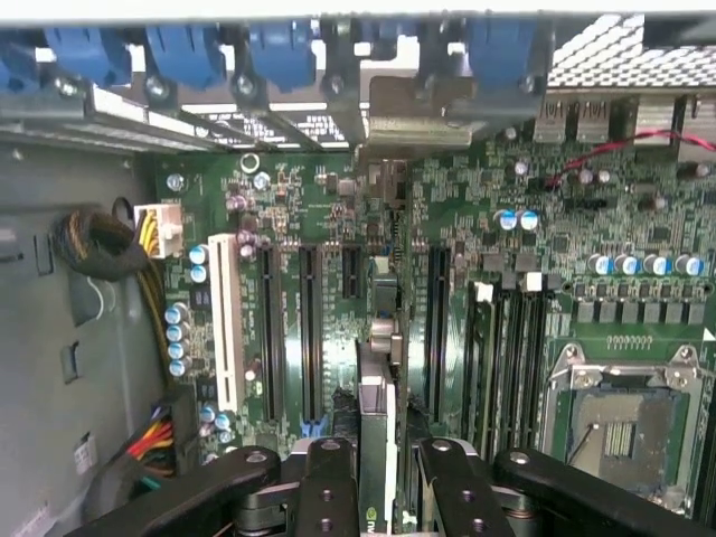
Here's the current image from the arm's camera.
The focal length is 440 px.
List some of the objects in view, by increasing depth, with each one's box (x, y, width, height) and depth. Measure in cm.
1. blue plastic clip: [467, 17, 70, 74], 8.2 cm
2. blue plastic clip: [249, 20, 66, 73], 8.3 cm
3. blue plastic clip: [147, 25, 79, 65], 8.4 cm
4. blue plastic clip: [44, 28, 88, 59], 8.6 cm
5. black cable bundle: [51, 208, 120, 176], 15.9 cm
6. red wire: [546, 130, 170, 58], 18.3 cm
7. white power connector: [133, 204, 50, 56], 19.5 cm
8. black expansion slot: [341, 245, 23, 54], 20.4 cm
9. white expansion slot: [208, 234, 37, 180], 20.5 cm
10. black memory slot: [425, 246, 26, 177], 20.6 cm
11. black memory slot: [299, 246, 24, 175], 20.7 cm
12. black memory slot: [520, 292, 30, 155], 21.2 cm
13. green motherboard: [154, 140, 562, 375], 21.5 cm
14. blue capacitor: [164, 302, 25, 22], 21.5 cm
15. blue capacitor: [168, 341, 21, 19], 21.8 cm
16. black memory slot: [500, 291, 28, 160], 21.8 cm
17. black memory slot: [461, 282, 18, 159], 21.9 cm
18. blue capacitor: [169, 358, 22, 19], 22.0 cm
19. black expansion slot: [257, 246, 28, 175], 22.2 cm

